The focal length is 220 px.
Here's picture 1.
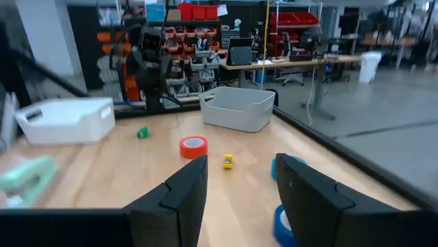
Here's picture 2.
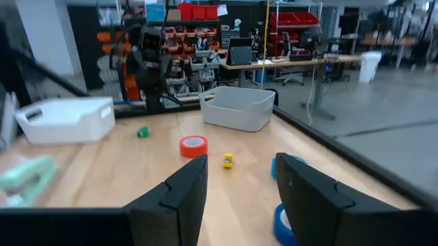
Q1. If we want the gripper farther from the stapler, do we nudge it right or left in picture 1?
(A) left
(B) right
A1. B

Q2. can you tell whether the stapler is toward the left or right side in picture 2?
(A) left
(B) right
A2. A

